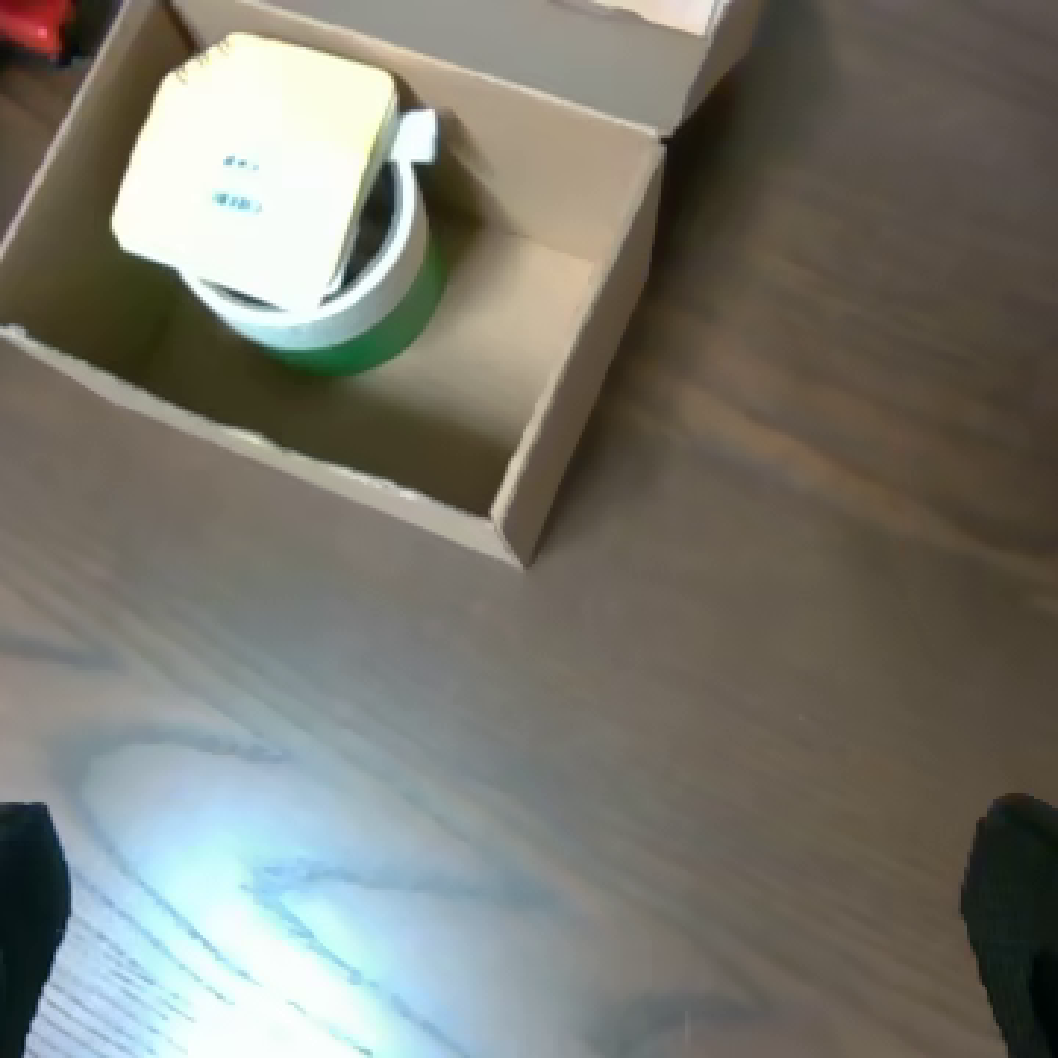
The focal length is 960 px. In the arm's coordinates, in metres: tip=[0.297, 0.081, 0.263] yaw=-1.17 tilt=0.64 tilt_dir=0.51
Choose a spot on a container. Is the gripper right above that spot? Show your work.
Container: at (562, 412)
Where the gripper would land: (573, 767)
Offset right in the picture ≈ -0.001 m
Offset up in the picture ≈ 0.115 m
Picture right, in the arm's axes = (cos(yaw), sin(yaw)) = (cos(-1.17), sin(-1.17)) = (0.390, -0.921)
Picture up, in the arm's axes = (-sin(yaw), cos(yaw)) = (0.921, 0.390)
Move = offset right · picture right + offset up · picture up = -0.001 · (0.390, -0.921) + 0.115 · (0.921, 0.390) = (0.106, 0.046) m
Goal = tip + move = (0.297, 0.081) + (0.106, 0.046) = (0.403, 0.127) m
Length of the move = √(0.106² + 0.046²) = 0.116 m
Lined up (within 0.02 m)? 0.116 ≥ 0.02, so no
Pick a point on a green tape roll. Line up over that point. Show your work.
Green tape roll: at (348, 295)
Where the gripper would land: (573, 767)
Offset right in the picture ≈ -0.072 m
Offset up in the picture ≈ 0.155 m
Picture right, in the arm's axes = (cos(yaw), sin(yaw)) = (cos(-1.17), sin(-1.17)) = (0.390, -0.921)
Picture up, in the arm's axes = (-sin(yaw), cos(yaw)) = (0.921, 0.390)
Move = offset right · picture right + offset up · picture up = -0.072 · (0.390, -0.921) + 0.155 · (0.921, 0.390) = (0.115, 0.127) m
Goal = tip + move = (0.297, 0.081) + (0.115, 0.127) = (0.412, 0.208) m
Length of the move = √(0.115² + 0.127²) = 0.171 m
Lined up before moving (within 0.02 m)? 0.171 ≥ 0.02, so no
